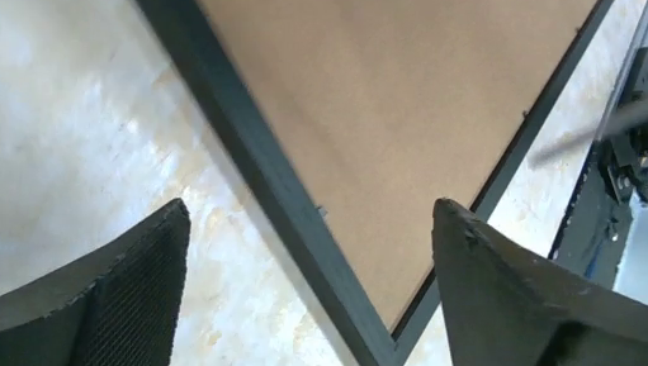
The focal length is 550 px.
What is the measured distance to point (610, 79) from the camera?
547 mm

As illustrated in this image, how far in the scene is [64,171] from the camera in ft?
0.567

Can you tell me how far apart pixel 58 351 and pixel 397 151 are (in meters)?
0.230

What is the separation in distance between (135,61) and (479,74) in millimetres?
233

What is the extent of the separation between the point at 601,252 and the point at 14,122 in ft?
1.632

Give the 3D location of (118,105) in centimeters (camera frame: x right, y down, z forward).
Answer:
(-7.0, -2.7, 18.5)

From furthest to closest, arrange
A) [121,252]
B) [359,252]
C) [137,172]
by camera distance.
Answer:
1. [359,252]
2. [137,172]
3. [121,252]

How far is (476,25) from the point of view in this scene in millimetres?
345

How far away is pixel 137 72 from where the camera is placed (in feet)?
0.620

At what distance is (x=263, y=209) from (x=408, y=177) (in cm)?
9.6

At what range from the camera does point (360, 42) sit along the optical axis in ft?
0.863

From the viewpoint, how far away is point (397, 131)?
0.287 meters

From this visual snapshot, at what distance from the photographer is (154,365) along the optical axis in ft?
0.379

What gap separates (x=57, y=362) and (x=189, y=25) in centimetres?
14.7

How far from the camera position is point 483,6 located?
0.352 meters

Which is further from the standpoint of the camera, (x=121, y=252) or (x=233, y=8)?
(x=233, y=8)

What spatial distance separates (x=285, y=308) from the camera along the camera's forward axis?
244 millimetres

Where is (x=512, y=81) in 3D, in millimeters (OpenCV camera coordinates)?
(132, -71, 381)

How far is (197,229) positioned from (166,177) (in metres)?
0.024

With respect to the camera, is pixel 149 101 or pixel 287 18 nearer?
pixel 149 101

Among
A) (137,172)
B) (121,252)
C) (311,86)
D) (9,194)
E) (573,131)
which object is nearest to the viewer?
(121,252)

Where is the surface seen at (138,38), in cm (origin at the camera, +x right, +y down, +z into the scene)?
(-6.5, -5.1, 18.8)

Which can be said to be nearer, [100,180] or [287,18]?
[100,180]
